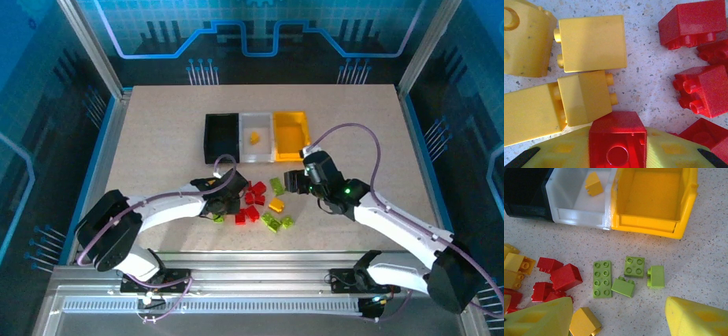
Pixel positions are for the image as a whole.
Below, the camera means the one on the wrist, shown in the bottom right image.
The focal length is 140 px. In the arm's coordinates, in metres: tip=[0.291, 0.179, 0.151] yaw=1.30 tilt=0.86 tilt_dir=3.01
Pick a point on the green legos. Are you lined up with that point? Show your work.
Green legos: at (602, 279)
Where the gripper would land if it went straight down: (631, 307)
Error right in the picture ~ -0.048 m
Error up in the picture ~ 0.046 m
Picture right, in the arm's axes = (cos(yaw), sin(yaw)) = (cos(1.30), sin(1.30)) = (0.267, 0.964)
Picture up, in the arm's axes = (-sin(yaw), cos(yaw)) = (-0.964, 0.267)
Move = error right * picture right + error up * picture up = -0.048 * (0.267, 0.964) + 0.046 * (-0.964, 0.267) = (-0.057, -0.034) m
Goal = tip + move = (0.291, 0.179) + (-0.057, -0.034) = (0.234, 0.145) m
Length of the move = sqrt((-0.057)**2 + (-0.034)**2) = 0.066 m
Lined up (within 0.02 m)? 0.066 >= 0.02, so no
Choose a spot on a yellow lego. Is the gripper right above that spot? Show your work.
Yellow lego: at (584, 322)
Where the gripper would land if it went straight down: (631, 307)
Error right in the picture ~ -0.067 m
Error up in the picture ~ -0.020 m
Picture right, in the arm's axes = (cos(yaw), sin(yaw)) = (cos(1.30), sin(1.30)) = (0.267, 0.964)
Picture up, in the arm's axes = (-sin(yaw), cos(yaw)) = (-0.964, 0.267)
Move = error right * picture right + error up * picture up = -0.067 * (0.267, 0.964) + (-0.020) * (-0.964, 0.267) = (0.001, -0.070) m
Goal = tip + move = (0.291, 0.179) + (0.001, -0.070) = (0.292, 0.109) m
Length of the move = sqrt(0.001**2 + (-0.070)**2) = 0.070 m
Lined up (within 0.02 m)? 0.070 >= 0.02, so no
